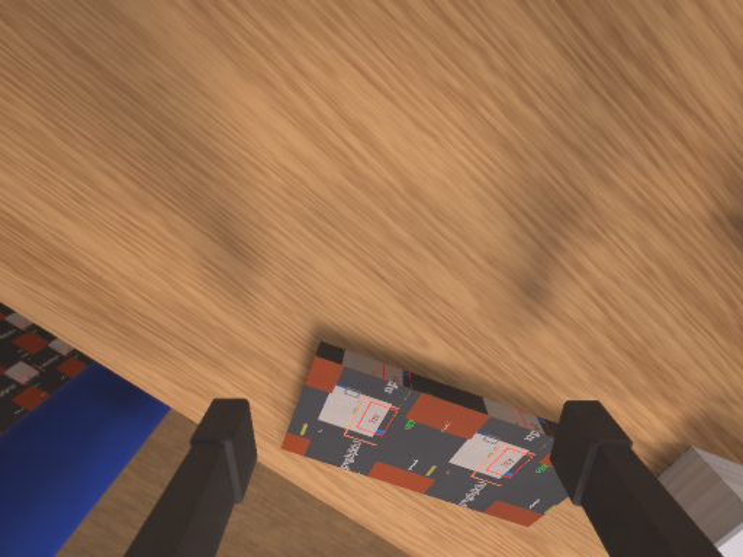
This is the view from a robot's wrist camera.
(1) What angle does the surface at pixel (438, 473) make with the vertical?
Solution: 81°
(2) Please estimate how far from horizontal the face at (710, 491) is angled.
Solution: 90°
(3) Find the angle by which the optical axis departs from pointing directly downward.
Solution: 23°
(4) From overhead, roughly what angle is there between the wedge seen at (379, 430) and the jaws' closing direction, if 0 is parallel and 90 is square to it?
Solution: 20°
